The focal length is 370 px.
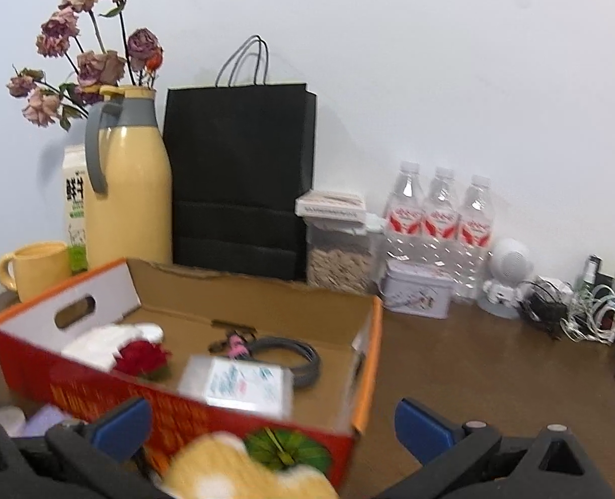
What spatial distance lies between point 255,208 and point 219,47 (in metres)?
0.35

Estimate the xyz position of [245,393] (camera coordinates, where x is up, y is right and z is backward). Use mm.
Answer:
(-103, -44, -251)

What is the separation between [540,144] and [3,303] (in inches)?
37.60

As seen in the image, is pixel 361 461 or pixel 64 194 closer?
pixel 361 461

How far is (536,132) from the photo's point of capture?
22.69 inches

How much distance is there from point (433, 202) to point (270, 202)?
276mm

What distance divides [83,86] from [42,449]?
1.990 feet

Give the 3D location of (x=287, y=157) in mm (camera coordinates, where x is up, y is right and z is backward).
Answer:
(140, -28, -556)

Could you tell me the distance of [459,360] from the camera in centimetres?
42.5

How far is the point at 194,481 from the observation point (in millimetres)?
153

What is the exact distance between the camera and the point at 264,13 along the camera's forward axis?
0.62 meters

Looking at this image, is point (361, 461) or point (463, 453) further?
point (361, 461)

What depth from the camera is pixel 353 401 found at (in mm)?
248

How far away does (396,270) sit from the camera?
0.55m

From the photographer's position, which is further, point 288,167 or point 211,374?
point 288,167

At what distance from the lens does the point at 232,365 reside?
283 mm

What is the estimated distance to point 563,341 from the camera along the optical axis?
20.10 inches

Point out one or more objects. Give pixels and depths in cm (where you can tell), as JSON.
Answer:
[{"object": "coiled cable", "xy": [289, 352]}, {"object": "white packet", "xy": [239, 384], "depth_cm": 26.0}, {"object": "yellow plush toy", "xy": [244, 472], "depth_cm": 16.5}]
